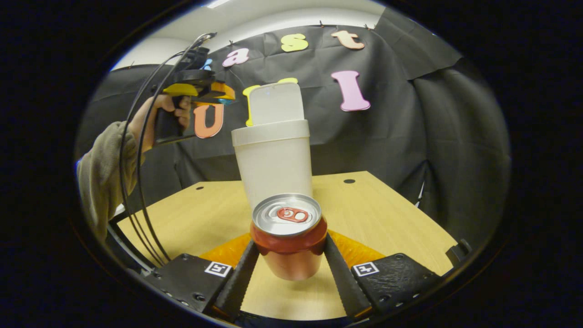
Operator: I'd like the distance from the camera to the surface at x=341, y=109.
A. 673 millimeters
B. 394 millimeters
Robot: A
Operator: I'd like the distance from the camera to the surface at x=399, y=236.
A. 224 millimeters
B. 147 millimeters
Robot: A
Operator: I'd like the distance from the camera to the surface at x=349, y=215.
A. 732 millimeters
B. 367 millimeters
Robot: B
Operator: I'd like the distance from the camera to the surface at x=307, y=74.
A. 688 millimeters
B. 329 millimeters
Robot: A
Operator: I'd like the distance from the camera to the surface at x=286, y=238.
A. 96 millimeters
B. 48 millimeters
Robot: A
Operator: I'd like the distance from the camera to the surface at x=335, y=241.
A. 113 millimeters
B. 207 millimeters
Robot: A
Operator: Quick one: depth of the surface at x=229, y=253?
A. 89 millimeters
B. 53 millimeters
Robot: A
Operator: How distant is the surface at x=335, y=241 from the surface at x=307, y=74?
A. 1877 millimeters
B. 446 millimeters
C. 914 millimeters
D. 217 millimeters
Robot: C
